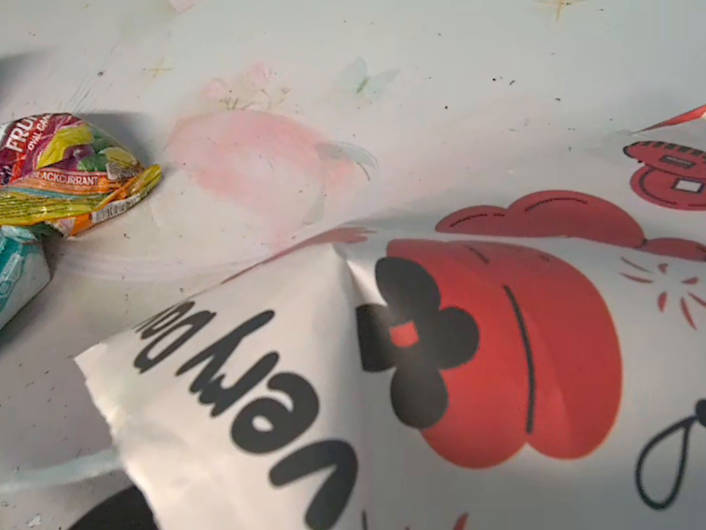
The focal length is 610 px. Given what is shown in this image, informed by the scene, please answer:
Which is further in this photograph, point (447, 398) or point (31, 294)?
point (31, 294)

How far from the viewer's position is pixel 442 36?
45.4 centimetres

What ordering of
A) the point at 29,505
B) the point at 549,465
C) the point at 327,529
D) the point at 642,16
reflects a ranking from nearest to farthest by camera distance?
the point at 327,529
the point at 549,465
the point at 29,505
the point at 642,16

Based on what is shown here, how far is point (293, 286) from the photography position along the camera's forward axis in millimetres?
109

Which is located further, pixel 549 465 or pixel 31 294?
pixel 31 294

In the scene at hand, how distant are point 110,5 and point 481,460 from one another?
608 millimetres

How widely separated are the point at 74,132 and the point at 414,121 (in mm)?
233

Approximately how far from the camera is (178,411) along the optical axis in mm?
94

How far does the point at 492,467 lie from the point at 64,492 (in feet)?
1.095

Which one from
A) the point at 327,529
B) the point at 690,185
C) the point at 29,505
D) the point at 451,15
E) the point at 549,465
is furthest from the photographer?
the point at 451,15

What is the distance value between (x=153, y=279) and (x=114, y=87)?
195 millimetres

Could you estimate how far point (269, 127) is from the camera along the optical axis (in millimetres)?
458

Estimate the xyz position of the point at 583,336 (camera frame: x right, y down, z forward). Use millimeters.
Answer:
(45, 13, 119)

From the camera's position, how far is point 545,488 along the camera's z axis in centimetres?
10.7

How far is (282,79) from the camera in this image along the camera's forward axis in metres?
0.479

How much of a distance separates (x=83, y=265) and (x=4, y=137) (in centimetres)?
9.8

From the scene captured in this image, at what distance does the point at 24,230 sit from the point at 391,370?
1.280ft

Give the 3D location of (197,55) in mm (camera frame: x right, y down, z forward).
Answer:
(-129, -160, 518)

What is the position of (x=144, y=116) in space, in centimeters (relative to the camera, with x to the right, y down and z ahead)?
(-16.7, -10.9, 49.7)

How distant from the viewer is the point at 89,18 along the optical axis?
59.2cm

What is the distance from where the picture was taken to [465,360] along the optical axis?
0.367 ft

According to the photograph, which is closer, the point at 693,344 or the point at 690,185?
the point at 693,344

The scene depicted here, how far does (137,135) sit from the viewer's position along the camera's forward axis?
48.9 cm
